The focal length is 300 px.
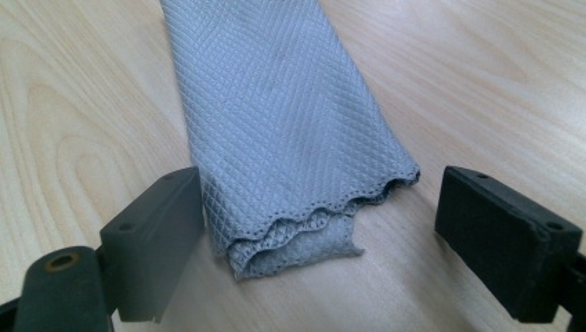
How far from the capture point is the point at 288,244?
9.2 centimetres

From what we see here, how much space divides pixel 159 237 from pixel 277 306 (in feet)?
0.148

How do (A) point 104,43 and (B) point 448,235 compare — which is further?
(A) point 104,43

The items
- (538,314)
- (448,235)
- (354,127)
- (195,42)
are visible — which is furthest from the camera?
(195,42)

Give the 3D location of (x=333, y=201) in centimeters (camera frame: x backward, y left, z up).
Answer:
(-9.7, -1.3, -1.2)

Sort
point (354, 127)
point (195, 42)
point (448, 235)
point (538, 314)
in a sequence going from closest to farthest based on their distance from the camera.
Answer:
point (538, 314) → point (448, 235) → point (354, 127) → point (195, 42)

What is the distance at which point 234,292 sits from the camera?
9.2cm

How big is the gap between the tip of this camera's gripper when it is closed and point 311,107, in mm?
29

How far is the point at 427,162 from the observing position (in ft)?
0.372

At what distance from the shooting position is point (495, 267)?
0.068 m

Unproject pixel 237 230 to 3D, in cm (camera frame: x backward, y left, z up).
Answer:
(-9.0, 1.7, -1.9)

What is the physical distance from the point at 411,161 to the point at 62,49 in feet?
0.557

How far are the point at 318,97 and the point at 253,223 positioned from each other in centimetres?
5.7

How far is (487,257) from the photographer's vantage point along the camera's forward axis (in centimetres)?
7.0

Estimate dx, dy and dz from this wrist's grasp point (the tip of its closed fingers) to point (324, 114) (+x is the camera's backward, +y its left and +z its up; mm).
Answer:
(-3, -3, 26)

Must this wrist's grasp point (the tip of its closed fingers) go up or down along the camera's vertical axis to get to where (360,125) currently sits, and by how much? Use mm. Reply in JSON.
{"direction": "up", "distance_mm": 21}

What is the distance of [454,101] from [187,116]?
0.365ft

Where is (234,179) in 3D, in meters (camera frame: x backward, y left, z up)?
(-0.100, 0.019, -0.005)

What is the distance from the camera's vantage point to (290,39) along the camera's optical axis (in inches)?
5.21

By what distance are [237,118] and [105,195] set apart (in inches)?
2.19

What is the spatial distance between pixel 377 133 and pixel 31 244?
12.5 cm

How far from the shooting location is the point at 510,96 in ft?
0.422

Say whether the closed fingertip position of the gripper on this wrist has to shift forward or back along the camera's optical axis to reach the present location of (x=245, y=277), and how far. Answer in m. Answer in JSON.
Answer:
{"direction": "back", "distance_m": 0.021}

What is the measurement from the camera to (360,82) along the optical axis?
12.2 cm

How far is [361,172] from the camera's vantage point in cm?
10.3

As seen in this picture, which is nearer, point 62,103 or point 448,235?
point 448,235

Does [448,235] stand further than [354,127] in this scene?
No
